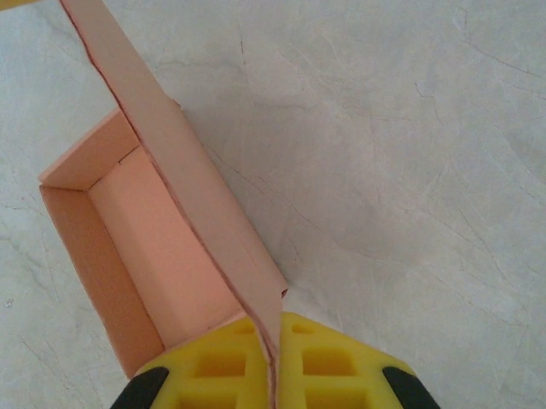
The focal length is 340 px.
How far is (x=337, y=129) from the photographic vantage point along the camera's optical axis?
8.60 inches

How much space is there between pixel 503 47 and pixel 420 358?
0.630 feet

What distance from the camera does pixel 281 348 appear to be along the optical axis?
7.1cm

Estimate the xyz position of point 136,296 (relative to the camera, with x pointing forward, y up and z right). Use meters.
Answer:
(0.237, -0.065, -0.095)

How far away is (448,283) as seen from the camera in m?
0.199

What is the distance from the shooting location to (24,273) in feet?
0.908

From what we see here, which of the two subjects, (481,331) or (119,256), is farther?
(119,256)

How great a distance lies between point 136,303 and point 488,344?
224 mm

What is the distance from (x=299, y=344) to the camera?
0.239 feet

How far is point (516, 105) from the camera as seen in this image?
19.3 cm

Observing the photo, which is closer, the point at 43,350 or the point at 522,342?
the point at 522,342

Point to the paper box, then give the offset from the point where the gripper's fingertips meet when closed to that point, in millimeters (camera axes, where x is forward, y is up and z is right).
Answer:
(163, 247), offset (147, 5, -77)

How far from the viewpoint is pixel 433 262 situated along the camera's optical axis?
0.201 metres

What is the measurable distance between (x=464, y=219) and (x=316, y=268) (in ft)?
0.307

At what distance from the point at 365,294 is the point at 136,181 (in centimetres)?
17.8

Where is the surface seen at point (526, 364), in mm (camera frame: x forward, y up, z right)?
(188, -90, 146)

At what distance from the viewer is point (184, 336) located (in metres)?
0.233
